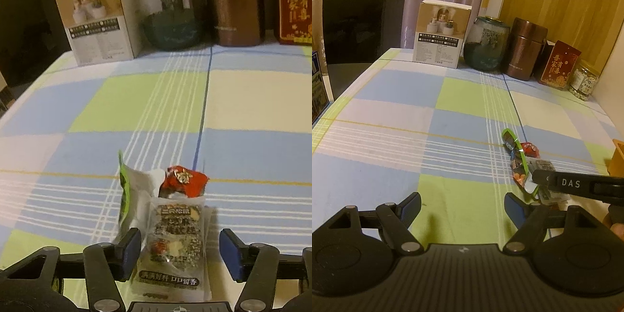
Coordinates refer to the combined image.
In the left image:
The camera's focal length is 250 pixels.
<question>So how much further back is point x=235, y=114 than point x=3, y=298, then, in inches?</question>
<answer>approximately 9 inches</answer>
<question>What is the distance between the camera and point x=26, y=134, in inches?</question>
<answer>approximately 14 inches</answer>
<question>Estimate the distance from the camera to point x=158, y=53. In inches, please.</question>
<answer>approximately 18 inches</answer>
<question>Is point x=87, y=28 nearer the camera than point x=190, y=110, or is it the reverse?</question>
<answer>point x=190, y=110</answer>
